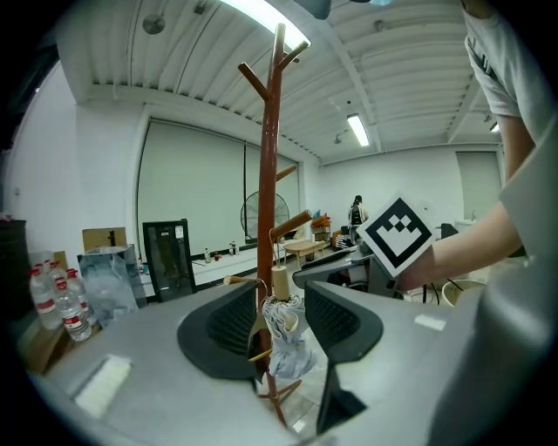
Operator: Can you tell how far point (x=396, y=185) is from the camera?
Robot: Its depth is about 8.4 ft.
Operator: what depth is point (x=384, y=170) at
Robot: Maybe 8.8 ft.
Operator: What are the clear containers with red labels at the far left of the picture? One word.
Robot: Bottles
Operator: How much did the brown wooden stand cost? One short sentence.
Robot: I can't tell its price from the photo.
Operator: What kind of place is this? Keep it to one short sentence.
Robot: It's an indoor workshop or lab-like room with white walls and ceiling lights.
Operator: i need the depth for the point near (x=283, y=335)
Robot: The depth is 0.6 ft.
